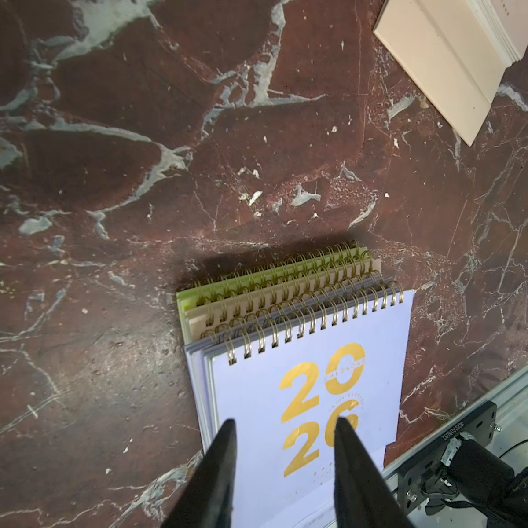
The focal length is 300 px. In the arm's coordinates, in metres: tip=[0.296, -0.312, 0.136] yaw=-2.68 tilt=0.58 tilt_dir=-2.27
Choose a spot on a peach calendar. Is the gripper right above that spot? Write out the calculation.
Peach calendar: at (439, 69)
Going straight down, the gripper lands at: (205, 322)
Gap right in the picture ≈ 0.216 m
Gap up in the picture ≈ 0.158 m
Picture right, in the arm's axes = (cos(yaw), sin(yaw)) = (cos(-2.68), sin(-2.68)) = (-0.895, -0.445)
Picture up, in the arm's axes = (-sin(yaw), cos(yaw)) = (0.445, -0.895)
Move = gap right * picture right + gap up * picture up = 0.216 * (-0.895, -0.445) + 0.158 * (0.445, -0.895) = (-0.123, -0.238) m
Target = tip + move = (0.296, -0.312) + (-0.123, -0.238) = (0.173, -0.550) m
Length of the move = sqrt((-0.123)^2 + (-0.238)^2) = 0.268 m
Lined up (within 0.02 m)? 0.268 >= 0.02, so no
